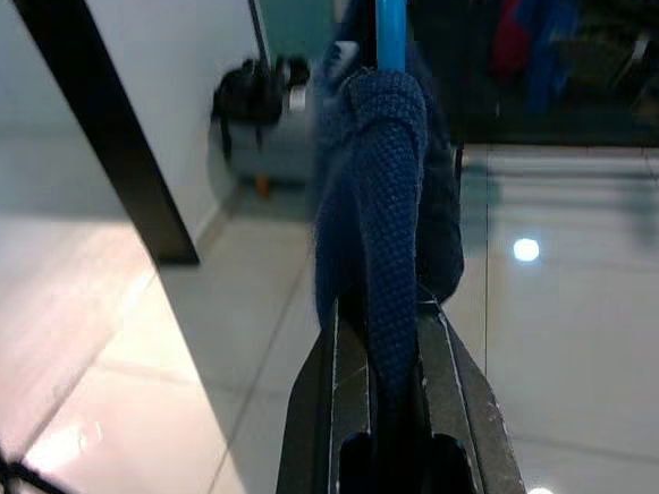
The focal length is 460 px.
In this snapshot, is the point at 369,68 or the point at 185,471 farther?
the point at 185,471

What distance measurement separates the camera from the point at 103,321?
118.9 cm

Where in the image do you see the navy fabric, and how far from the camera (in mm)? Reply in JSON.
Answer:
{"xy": [386, 195], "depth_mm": 78}

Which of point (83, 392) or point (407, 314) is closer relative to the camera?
point (407, 314)

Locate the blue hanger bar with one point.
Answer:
[388, 14]

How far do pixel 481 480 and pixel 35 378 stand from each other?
1.27 meters

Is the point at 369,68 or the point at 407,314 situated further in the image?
the point at 369,68

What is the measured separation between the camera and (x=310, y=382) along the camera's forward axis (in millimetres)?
72

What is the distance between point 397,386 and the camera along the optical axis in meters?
0.07

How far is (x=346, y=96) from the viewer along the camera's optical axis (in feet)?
0.30

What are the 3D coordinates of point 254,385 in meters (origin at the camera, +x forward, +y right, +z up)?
(1.005, -0.163, -0.301)

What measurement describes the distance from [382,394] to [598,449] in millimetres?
996

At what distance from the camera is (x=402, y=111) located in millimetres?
81

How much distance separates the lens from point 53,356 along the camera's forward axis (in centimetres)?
112.3

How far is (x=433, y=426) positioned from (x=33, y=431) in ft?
3.88

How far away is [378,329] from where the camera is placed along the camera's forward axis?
7.5 centimetres

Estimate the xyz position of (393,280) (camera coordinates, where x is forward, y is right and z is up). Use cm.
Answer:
(7.5, 1.0, -0.5)

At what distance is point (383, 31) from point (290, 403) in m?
0.07

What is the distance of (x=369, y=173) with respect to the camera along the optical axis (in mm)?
80
